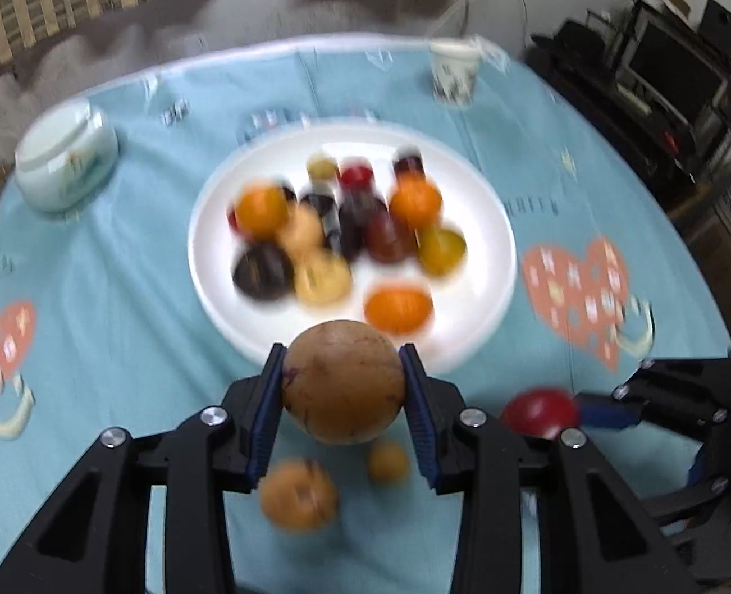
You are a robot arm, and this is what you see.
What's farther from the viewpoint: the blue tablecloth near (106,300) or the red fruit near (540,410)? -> blue tablecloth
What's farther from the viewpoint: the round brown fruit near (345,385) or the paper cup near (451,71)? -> paper cup
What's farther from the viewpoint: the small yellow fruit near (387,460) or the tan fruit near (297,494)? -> small yellow fruit
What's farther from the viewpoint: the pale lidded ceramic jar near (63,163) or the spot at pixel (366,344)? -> pale lidded ceramic jar near (63,163)
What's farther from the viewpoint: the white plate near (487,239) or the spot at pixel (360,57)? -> spot at pixel (360,57)
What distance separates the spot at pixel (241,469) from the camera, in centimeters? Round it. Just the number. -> 7
